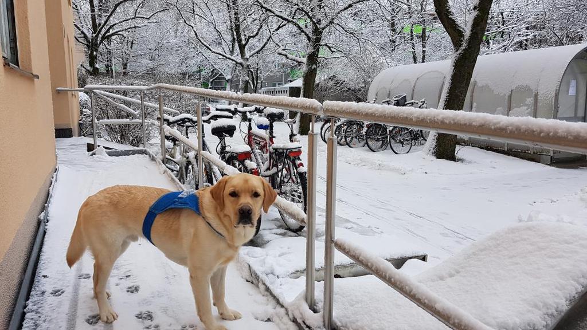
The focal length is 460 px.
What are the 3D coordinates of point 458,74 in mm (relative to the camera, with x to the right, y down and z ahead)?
(4259, -2348, 11922)

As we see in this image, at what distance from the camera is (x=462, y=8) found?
74.2ft

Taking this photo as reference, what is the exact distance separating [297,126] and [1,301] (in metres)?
16.1

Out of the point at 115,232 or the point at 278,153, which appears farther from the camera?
the point at 278,153

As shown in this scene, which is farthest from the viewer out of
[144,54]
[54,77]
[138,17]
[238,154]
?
[144,54]

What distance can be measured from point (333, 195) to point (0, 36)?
9.11ft

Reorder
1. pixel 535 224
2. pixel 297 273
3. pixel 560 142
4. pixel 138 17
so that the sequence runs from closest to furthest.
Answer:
1. pixel 560 142
2. pixel 535 224
3. pixel 297 273
4. pixel 138 17

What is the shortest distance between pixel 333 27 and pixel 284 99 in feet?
52.4

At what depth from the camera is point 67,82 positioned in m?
10.9

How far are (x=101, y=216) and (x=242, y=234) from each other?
0.75 metres

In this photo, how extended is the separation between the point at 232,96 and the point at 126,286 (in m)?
1.35

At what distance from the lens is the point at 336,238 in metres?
1.98

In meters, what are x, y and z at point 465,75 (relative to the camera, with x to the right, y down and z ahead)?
(4.45, -2.30, 11.91)

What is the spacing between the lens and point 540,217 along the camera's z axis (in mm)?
5977

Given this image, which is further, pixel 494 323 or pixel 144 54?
pixel 144 54

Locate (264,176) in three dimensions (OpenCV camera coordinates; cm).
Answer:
(-33, 14, 531)

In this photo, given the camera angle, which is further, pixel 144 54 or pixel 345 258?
pixel 144 54

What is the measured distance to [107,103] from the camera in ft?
37.3

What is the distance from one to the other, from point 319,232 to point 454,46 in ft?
28.9

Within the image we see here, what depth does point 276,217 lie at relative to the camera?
571 centimetres

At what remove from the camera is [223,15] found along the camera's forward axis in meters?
24.8

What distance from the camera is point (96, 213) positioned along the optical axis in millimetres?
2320

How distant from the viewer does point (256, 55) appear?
1039 inches
